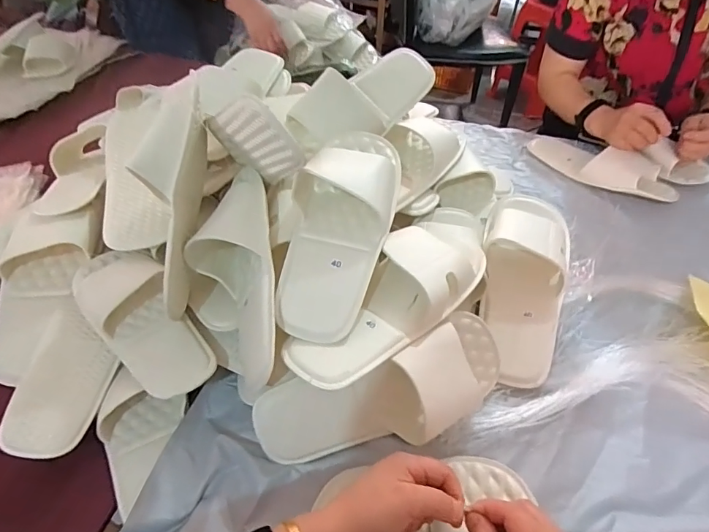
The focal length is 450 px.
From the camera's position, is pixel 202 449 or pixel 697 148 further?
pixel 697 148

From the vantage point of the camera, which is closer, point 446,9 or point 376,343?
point 376,343

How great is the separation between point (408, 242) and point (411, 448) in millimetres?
221

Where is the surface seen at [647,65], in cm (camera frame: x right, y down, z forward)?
(57.9, -39.7, 88.4)

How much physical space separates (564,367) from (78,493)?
21.56 inches

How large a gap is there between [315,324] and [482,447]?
0.23 meters

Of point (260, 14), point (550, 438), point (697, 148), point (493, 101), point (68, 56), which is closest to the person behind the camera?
point (550, 438)

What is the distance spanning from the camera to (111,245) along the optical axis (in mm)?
539

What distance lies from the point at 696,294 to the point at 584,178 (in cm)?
30.4

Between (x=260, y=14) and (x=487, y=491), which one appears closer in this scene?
(x=487, y=491)

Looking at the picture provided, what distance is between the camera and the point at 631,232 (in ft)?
2.34

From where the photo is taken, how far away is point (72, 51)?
113.8 centimetres

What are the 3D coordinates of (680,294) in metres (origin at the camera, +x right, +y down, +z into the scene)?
(0.449, 0.040, 0.616)

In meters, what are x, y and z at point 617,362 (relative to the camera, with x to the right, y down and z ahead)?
(0.319, 0.117, 0.542)

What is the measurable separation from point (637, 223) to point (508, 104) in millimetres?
1487

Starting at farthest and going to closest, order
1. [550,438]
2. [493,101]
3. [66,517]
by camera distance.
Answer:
[493,101], [550,438], [66,517]

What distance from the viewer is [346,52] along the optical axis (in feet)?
3.94

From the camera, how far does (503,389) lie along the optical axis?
523 mm

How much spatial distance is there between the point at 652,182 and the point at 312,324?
0.68 m

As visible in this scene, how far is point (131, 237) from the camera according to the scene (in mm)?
554

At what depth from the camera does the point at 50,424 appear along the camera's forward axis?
449 mm

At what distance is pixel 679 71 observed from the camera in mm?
881

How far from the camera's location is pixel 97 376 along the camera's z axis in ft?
1.59
